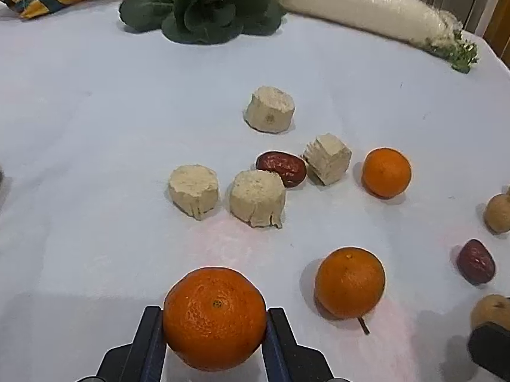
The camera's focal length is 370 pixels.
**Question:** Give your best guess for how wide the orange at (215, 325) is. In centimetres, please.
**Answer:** 3.2 centimeters

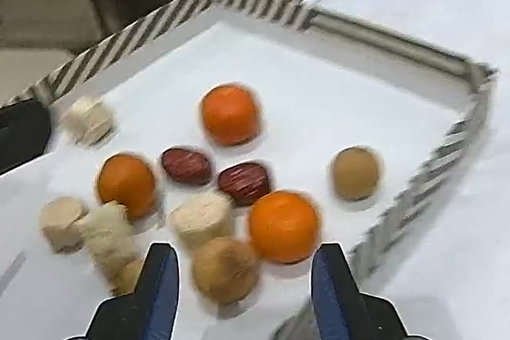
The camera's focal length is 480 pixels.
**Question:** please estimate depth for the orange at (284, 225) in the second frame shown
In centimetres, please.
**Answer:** 19.2 centimeters

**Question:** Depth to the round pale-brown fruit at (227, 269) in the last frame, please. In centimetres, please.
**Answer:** 18.7 centimeters

